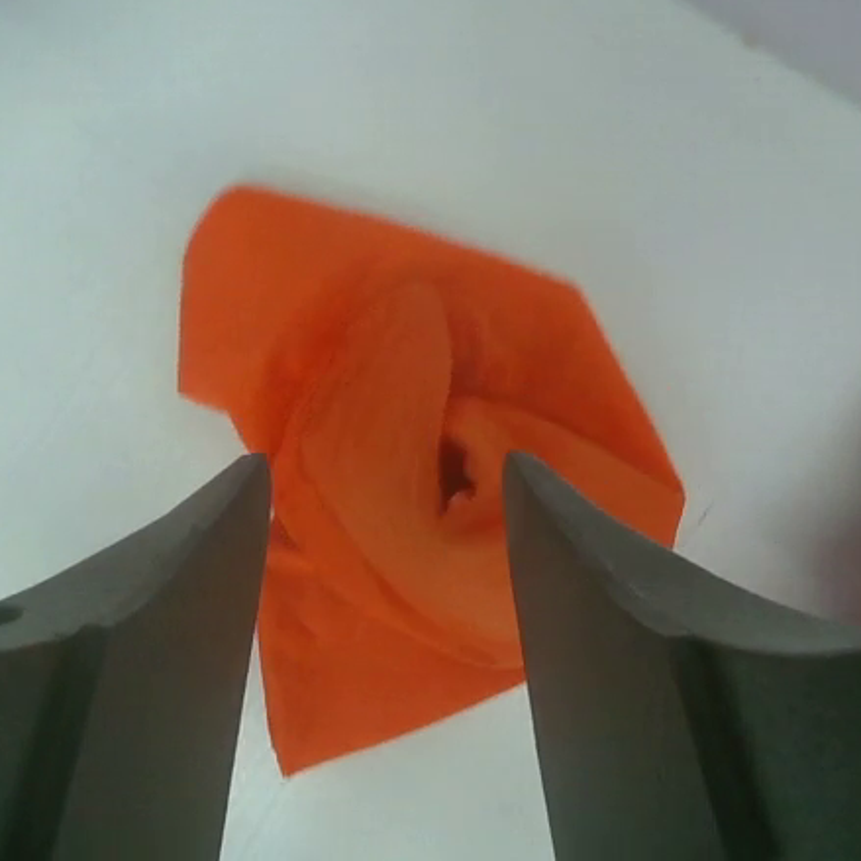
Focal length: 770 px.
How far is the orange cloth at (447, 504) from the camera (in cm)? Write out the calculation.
Physical size ≈ 26.4 cm
Endpoints: (373, 217), (496, 690)
Size in pixels = √((496 − 373)² + (690 − 217)²) = 489 px
Depth = focal length × physical size / size in pixels = 770 × 26.4 / 489 = 41.6 cm
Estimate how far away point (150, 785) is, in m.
0.080
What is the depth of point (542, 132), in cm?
44.8
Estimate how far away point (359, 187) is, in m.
0.447
